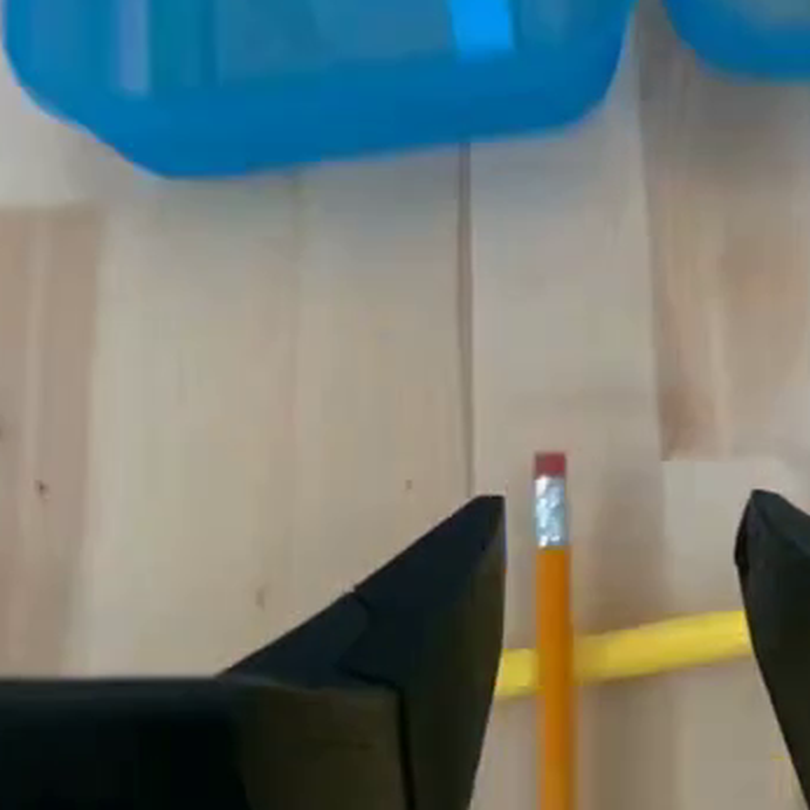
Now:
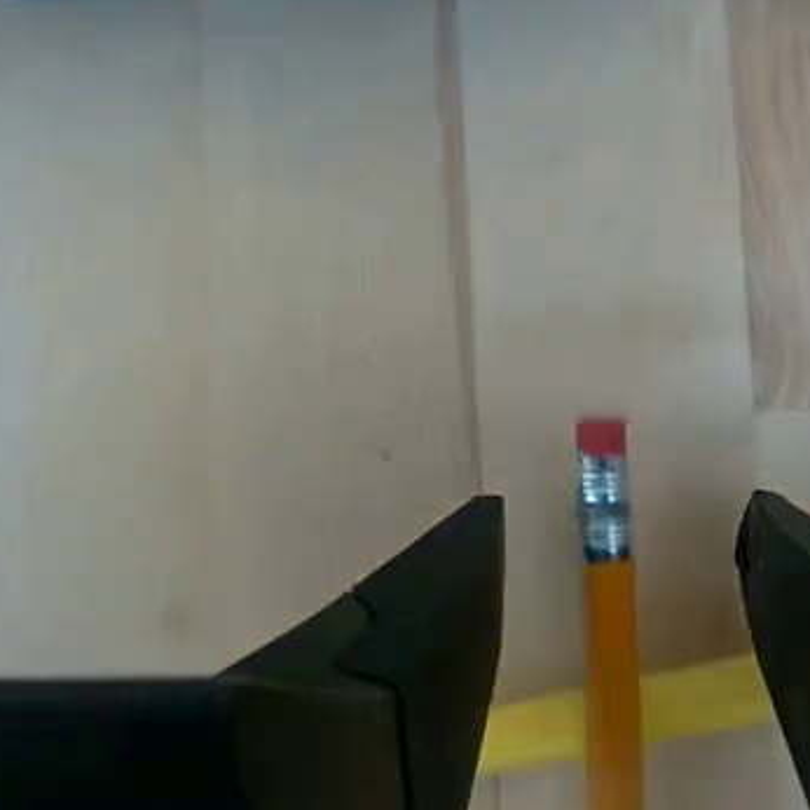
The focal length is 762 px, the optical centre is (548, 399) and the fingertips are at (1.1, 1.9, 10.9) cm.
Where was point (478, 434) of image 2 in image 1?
[473, 473]
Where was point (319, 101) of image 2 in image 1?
[377, 253]
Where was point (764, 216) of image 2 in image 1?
[669, 328]
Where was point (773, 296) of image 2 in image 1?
[675, 381]
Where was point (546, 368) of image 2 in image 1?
[519, 423]
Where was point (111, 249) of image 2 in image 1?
[234, 344]
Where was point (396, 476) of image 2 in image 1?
[415, 500]
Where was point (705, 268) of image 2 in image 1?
[629, 361]
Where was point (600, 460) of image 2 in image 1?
[548, 480]
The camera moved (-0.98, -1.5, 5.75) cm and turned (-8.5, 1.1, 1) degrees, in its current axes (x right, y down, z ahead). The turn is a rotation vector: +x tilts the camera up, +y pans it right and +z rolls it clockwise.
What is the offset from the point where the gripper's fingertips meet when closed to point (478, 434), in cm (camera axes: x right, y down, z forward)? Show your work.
Match in image 1: (473, 473)
Lens distortion: small
Without the rotation = (473, 473) rotated by (8.5, -1.1, -1) degrees = (459, 361)
Parallax in y = 361 − 434 = -73 px
Pixels from centre = 361 − 399 = -38 px
Depth = (focal length × move down − pixels from centre × move ahead) ÷ parallax = (762 × (-1.5) − (-38) × 5.75) ÷ (-73) = (-1143 − (-218.5)) ÷ (-73) = -924.5 ÷ (-73) = 12.7 cm
Right of the camera = (x − centre x) × depth ÷ focal length = (478 − 548) × 12.7 ÷ 762 = -1.2 cm
Down from the camera = (y − centre y) × depth ÷ focal length = (434 − 399) × 12.7 ÷ 762 = 0.6 cm
Offset = (right, down, depth) − fingertips = (-1.2, 0.6, 12.7) − (1.1, 1.9, 10.9) = (-2.3, -1.3, 1.8) cm
If I closed now, would that point be between the fingertips? no
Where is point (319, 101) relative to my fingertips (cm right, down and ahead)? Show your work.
Match in image 1: (377, 253)
Lens distortion: small
Without the rotation = (377, 253) rotated by (8.5, -1.1, -1) degrees = (351, 134)
Parallax in y = 134 − 101 = 33 px
Pixels from centre = 134 − 399 = -265 px
Depth = (focal length × move down − pixels from centre × move ahead) ÷ parallax = (762 × (-1.5) − (-265) × 5.75) ÷ 33 = (-1143 − (-1523.75)) ÷ 33 = 380.75 ÷ 33 = 11.5 cm
Right of the camera = (x − centre x) × depth ÷ focal length = (319 − 548) × 11.5 ÷ 762 = -3.5 cm
Down from the camera = (y − centre y) × depth ÷ focal length = (101 − 399) × 11.5 ÷ 762 = -4.5 cm
Offset = (right, down, depth) − fingertips = (-3.5, -4.5, 11.5) − (1.1, 1.9, 10.9) = (-4.6, -6.4, 0.6) cm
If I closed now, would that point be between the fingertips? no
